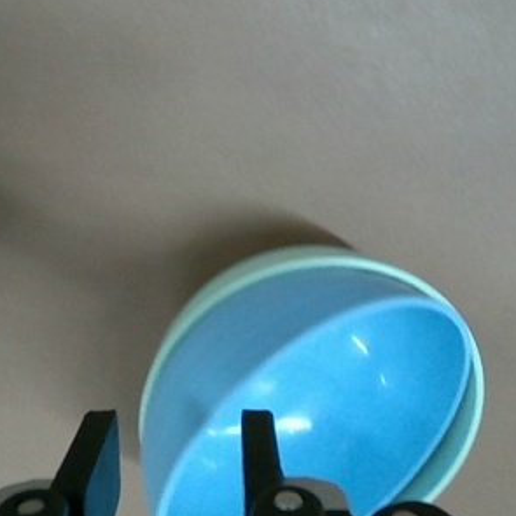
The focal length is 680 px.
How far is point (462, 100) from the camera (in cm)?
28.4
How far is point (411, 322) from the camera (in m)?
0.253
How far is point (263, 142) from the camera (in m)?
0.279
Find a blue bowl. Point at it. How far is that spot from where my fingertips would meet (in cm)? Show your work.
Where the fingertips would meet: pixel (179, 449), depth ≈ 16.4 cm
Blue bowl: pixel (347, 373), depth ≈ 27.7 cm
Forward = object depth - fingertip depth = 27.7 - 16.4 = 11.3 cm
Right of the fingertips ≈ 6.1 cm
Down from the fingertips ≈ 1.1 cm
Straight-line distance = sqrt(forward^2 + right^2 + down^2) = sqrt(11.3^2 + 6.1^2 + 1.1^2) = 12.9 cm
